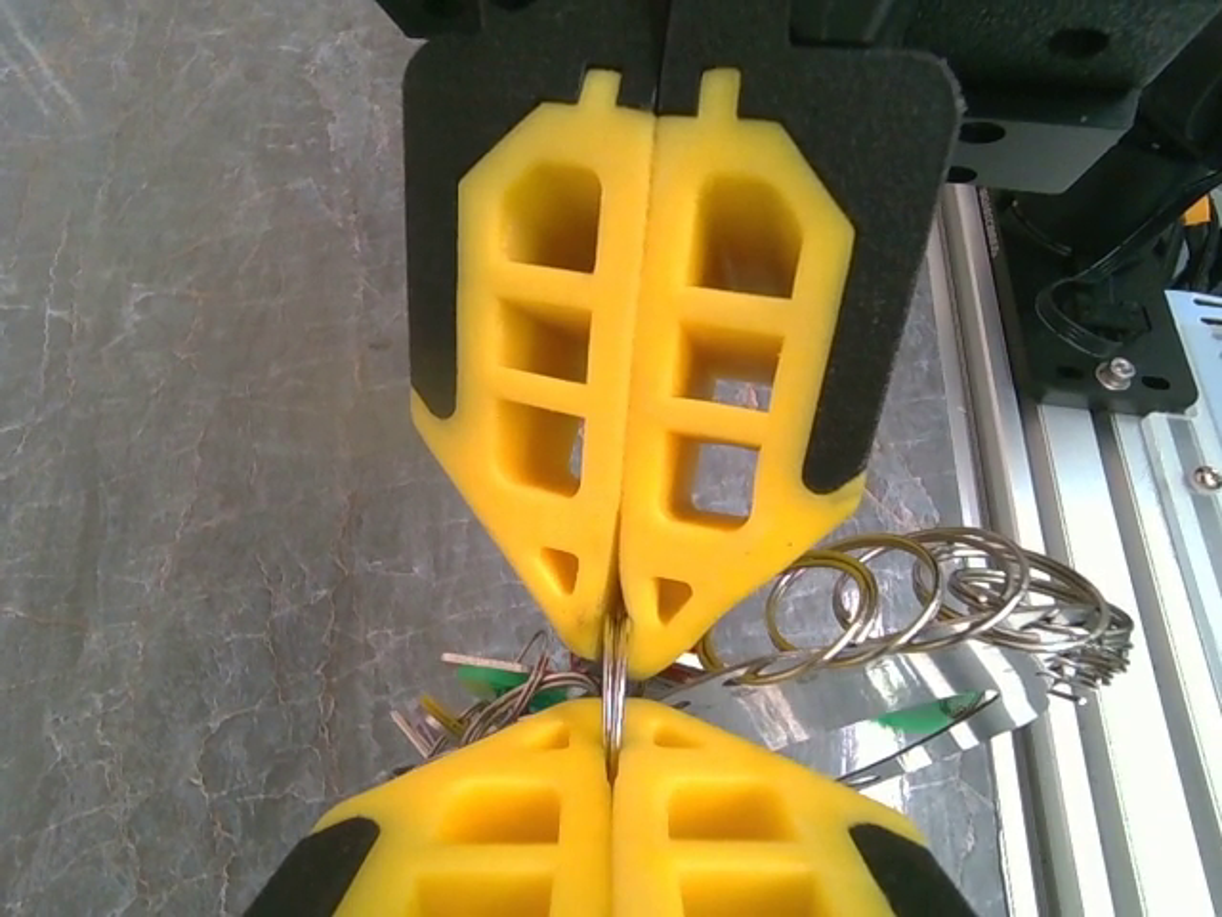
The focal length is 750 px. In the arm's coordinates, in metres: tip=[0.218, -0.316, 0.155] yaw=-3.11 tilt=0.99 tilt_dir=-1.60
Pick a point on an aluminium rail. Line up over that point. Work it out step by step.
Aluminium rail: at (1127, 554)
Going straight down, the gripper lands at: (611, 738)
Error right in the image ≈ 0.200 m
Error up in the image ≈ 0.092 m
Image right, in the arm's axes = (cos(yaw), sin(yaw)) = (cos(-3.11), sin(-3.11)) = (-1.000, -0.032)
Image up, in the arm's axes = (-sin(yaw), cos(yaw)) = (0.032, -1.000)
Move = error right × image right + error up × image up = 0.200 × (-1.000, -0.032) + 0.092 × (0.032, -1.000) = (-0.197, -0.098) m
Target = tip + move = (0.218, -0.316) + (-0.197, -0.098) = (0.021, -0.414) m
Distance to move = √((-0.197)² + (-0.098)²) = 0.220 m
Already lined up (within 0.02 m)? 0.220 ≥ 0.02, so no
